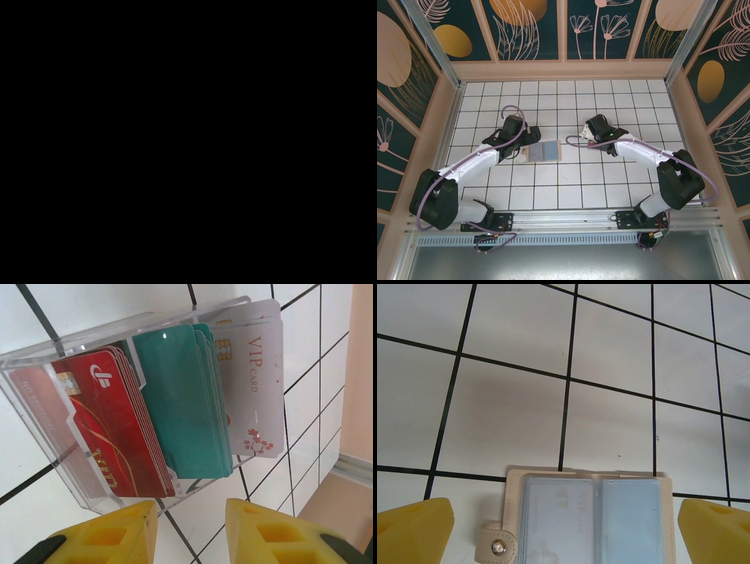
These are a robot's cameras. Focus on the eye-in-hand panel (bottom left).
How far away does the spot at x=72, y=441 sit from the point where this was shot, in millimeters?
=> Roughly 121 millimeters
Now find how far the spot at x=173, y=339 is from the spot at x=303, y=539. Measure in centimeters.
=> Roughly 9.0 centimeters
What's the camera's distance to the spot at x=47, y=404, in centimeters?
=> Roughly 10.9 centimeters
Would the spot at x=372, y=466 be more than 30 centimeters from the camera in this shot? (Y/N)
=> Y
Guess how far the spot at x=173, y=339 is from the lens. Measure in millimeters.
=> Roughly 104 millimeters
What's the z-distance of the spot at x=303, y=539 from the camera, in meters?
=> Roughly 0.060 meters
